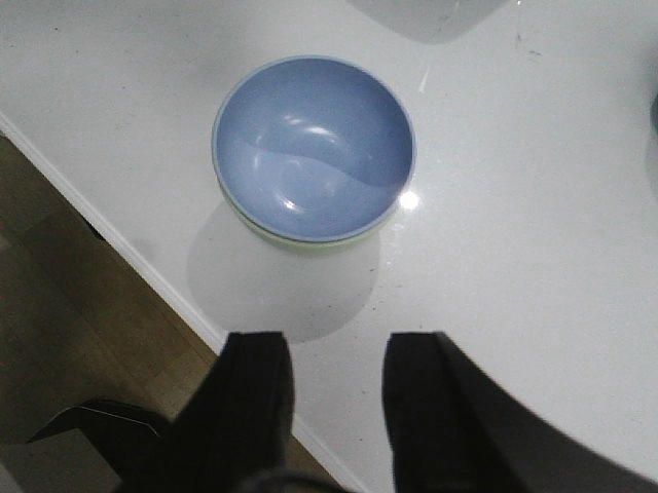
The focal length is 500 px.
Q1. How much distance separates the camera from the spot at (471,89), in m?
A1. It's roughly 0.463 m from the lens.

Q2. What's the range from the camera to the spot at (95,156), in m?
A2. Its depth is about 0.407 m.

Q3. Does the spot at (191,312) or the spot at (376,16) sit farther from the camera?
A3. The spot at (376,16), by depth.

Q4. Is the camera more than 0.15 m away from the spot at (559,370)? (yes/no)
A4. yes

